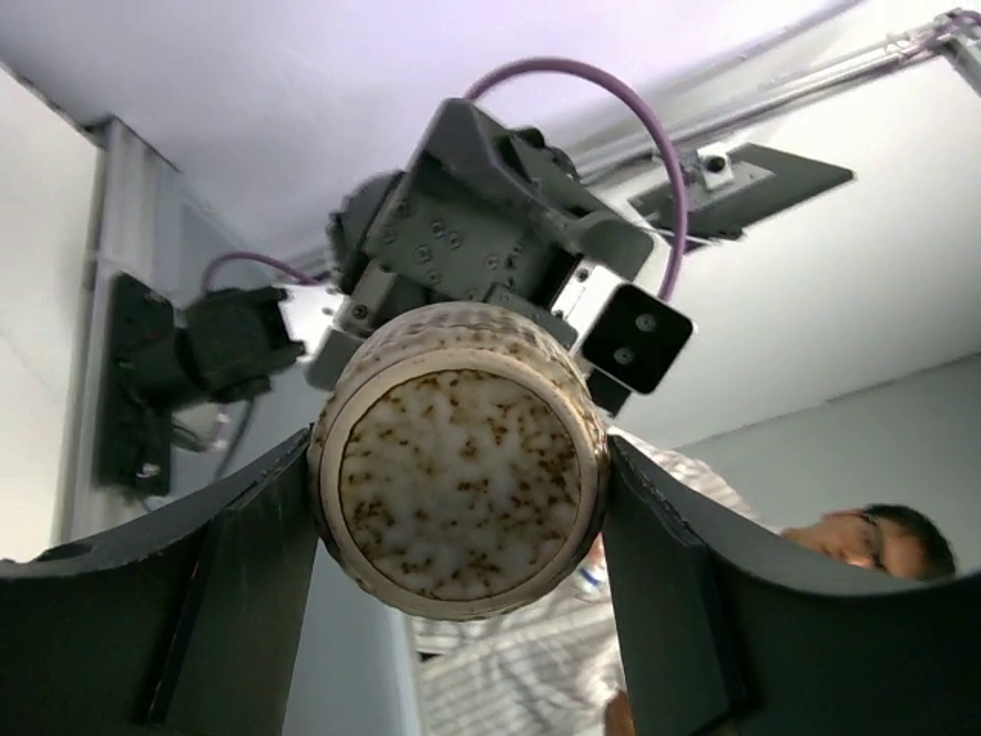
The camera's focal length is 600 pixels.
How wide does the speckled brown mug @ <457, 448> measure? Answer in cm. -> 6.1
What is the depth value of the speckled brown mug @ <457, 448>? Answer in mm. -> 121
